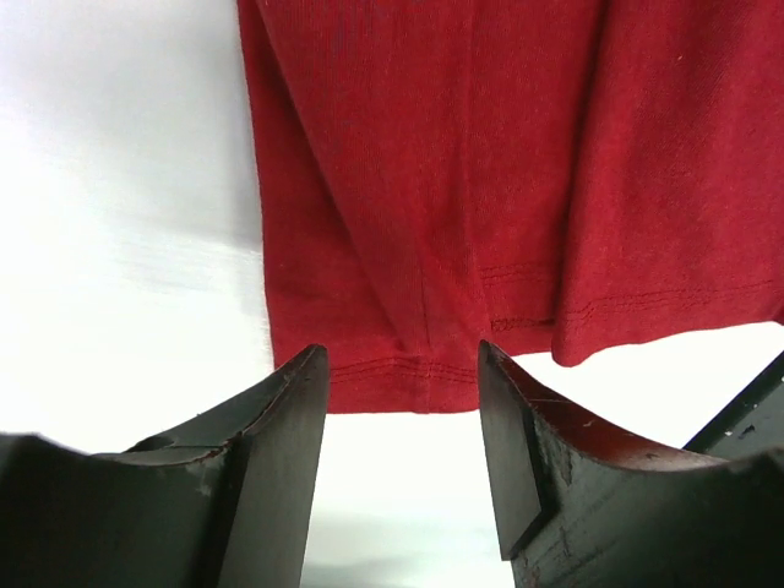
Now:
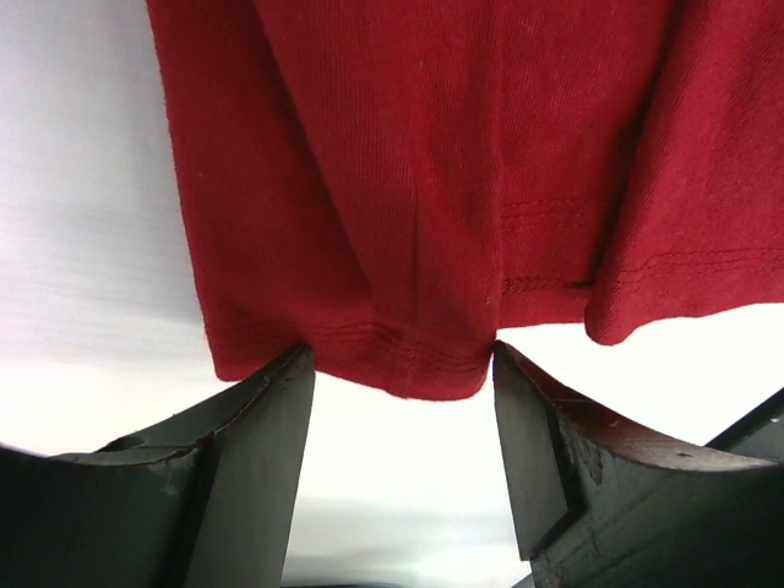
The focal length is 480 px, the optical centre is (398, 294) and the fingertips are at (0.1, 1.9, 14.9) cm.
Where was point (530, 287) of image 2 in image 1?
[509, 326]
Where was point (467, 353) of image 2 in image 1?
[469, 367]
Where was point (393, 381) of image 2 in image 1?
[416, 399]
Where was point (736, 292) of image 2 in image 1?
[667, 323]
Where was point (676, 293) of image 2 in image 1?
[619, 326]
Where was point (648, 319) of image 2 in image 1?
[600, 346]
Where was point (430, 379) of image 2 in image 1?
[444, 391]
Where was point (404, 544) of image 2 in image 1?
[413, 554]
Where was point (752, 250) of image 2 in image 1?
[670, 292]
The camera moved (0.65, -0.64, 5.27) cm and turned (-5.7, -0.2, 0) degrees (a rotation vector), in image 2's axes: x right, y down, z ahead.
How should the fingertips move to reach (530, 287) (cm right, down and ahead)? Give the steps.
In image 1: (509, 326)
Lens distortion: small
Without the rotation = (509, 326) rotated by (5.7, 0.2, 0) degrees = (511, 278)
Shift in x = 511 - 530 = -19 px
Pixels from centre = 511 - 398 = 113 px
Depth = (focal length · move right - pixels from centre · move ahead) / shift = (480 · 0.65 - 113 · 5.27) / (-19) = (312 - 595.51) / (-19) = -283.51 / (-19) = 14.9 cm
Right of the camera = (x - centre x) · depth / focal length = (530 - 398) · 14.9 / 480 = 4.1 cm
Down from the camera = (y - centre y) · depth / focal length = (287 - 294) · 14.9 / 480 = -0.2 cm
Offset = (right, down, depth) - fingertips = (4.1, -0.2, 14.9) - (0.1, 1.9, 14.9) = (4.0, -2.1, 0.0) cm
Between the fingers? no
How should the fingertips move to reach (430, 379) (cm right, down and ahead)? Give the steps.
In image 1: (444, 391)
Lens distortion: small
Without the rotation = (444, 391) rotated by (5.7, 0.2, 0) degrees = (445, 342)
Shift in y = 342 - 379 = -37 px
Pixels from centre = 342 - 294 = 48 px
Depth = (focal length · move down - pixels from centre · move ahead) / shift = (480 · (-0.64) - 48 · 5.27) / (-37) = (-307.2 - 252.96) / (-37) = -560.16 / (-37) = 15.1 cm
Right of the camera = (x - centre x) · depth / focal length = (430 - 398) · 15.1 / 480 = 1.0 cm
Down from the camera = (y - centre y) · depth / focal length = (379 - 294) · 15.1 / 480 = 2.7 cm
Offset = (right, down, depth) - fingertips = (1.0, 2.7, 15.1) - (0.1, 1.9, 14.9) = (0.9, 0.8, 0.2) cm
Between the fingers? yes
